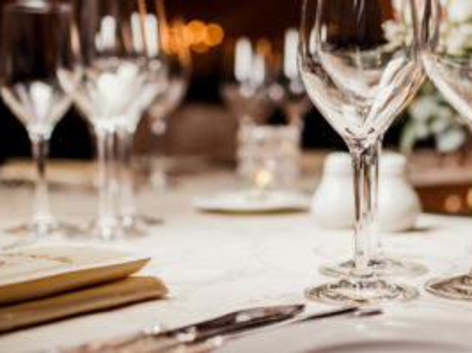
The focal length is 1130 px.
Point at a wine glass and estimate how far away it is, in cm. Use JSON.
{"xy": [169, 98], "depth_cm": 147.8}
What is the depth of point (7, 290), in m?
0.739
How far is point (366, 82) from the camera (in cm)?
78.6
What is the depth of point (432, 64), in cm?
79.7
